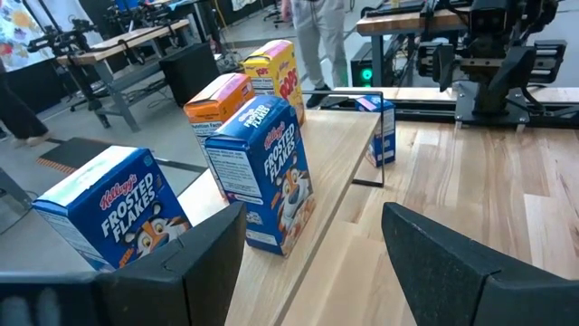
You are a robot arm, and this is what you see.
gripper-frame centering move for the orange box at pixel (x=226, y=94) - left: 7.3 cm; up: 2.3 cm
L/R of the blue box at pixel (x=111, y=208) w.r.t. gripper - left
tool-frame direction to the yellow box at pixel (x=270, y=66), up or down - up
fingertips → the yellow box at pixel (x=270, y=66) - 28.5 cm
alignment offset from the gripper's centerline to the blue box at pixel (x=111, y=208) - left: 13.6 cm; down: 4.2 cm
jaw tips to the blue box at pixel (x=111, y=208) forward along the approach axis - 8.3 cm
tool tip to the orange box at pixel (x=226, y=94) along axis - 19.2 cm
